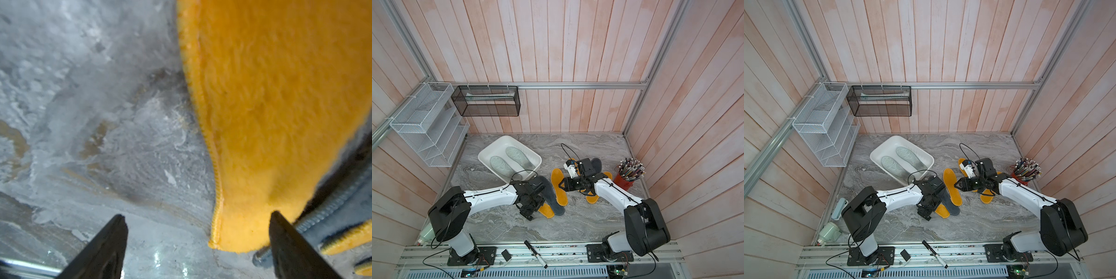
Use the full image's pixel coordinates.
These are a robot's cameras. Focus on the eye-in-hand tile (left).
### Is the orange insole at (300, 70) leftwards compared to the claw?
No.

### Which way in the onboard image, up or down, gets the tool pointing at the orange insole at (300, 70)?
up

